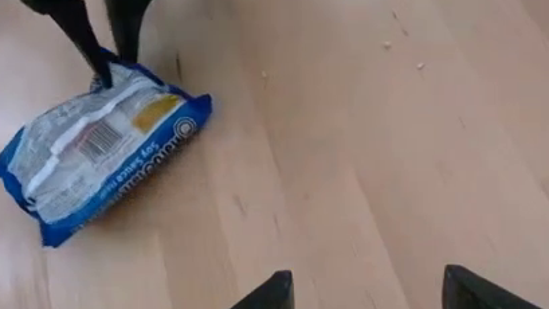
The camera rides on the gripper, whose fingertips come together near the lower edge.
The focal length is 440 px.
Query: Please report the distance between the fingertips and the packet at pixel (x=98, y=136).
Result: 27.1 centimetres
